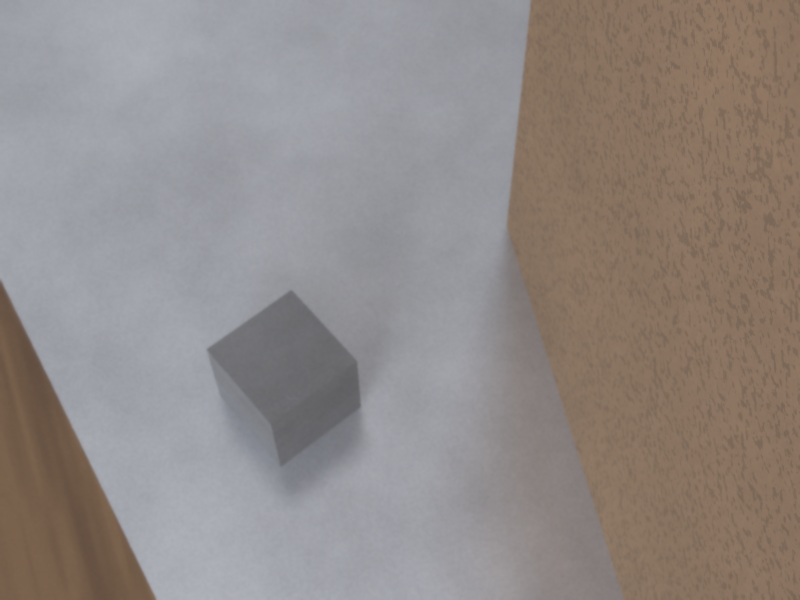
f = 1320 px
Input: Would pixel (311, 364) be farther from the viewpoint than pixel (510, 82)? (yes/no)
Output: No
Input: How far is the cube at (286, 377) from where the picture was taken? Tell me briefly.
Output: It's 11.8 in away.
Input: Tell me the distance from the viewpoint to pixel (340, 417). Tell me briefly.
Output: Estimated at 12.5 in.
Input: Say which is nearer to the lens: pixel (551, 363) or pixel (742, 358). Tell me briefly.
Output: pixel (742, 358)
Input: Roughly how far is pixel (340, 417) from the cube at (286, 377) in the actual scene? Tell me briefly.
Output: Roughly 1.0 in.
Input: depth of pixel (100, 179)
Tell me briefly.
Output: Estimated at 14.0 in.
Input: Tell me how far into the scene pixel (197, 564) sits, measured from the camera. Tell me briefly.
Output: The depth is 11.9 in.
